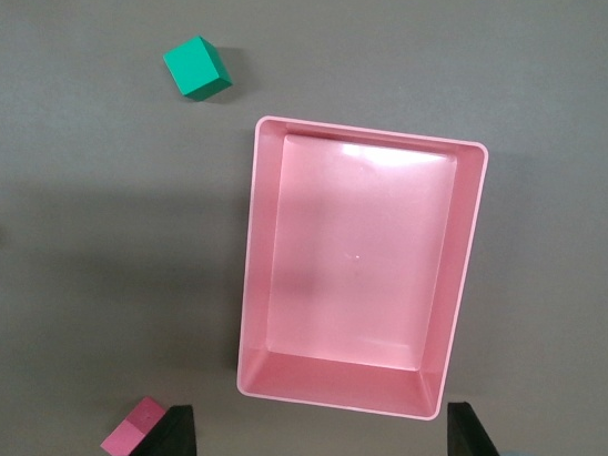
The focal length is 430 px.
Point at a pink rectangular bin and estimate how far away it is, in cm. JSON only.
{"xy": [363, 215], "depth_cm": 55.8}
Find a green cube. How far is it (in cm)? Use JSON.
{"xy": [195, 66], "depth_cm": 48.2}
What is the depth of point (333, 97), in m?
0.530
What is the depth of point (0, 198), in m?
0.577
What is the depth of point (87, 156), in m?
0.560
